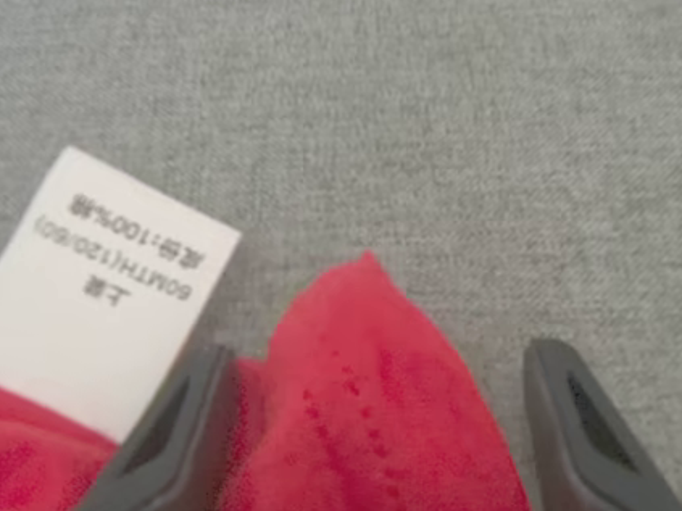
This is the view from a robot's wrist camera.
(1) Is pixel (594, 158) more remote from the camera than pixel (341, 440)?
Solution: Yes
(2) Is pixel (216, 112) more remote from the camera than pixel (479, 350)?
Solution: Yes
(3) Is pixel (586, 365) more remote from the camera than pixel (103, 47)?
Solution: No
(4) What is the direct line distance between pixel (341, 440) and pixel (103, 47), in cm?
Solution: 10.6 cm
(5) What's the as-the-crow-flies distance from pixel (479, 350) to pixel (500, 321), in cm?
Solution: 0.6 cm
(6) Roughly how far is pixel (216, 112) from pixel (586, 365) in the actual scene, in cm?
Solution: 8.2 cm
(7) At what distance from the camera does pixel (500, 321) appear, in cm?
Solution: 11.5 cm
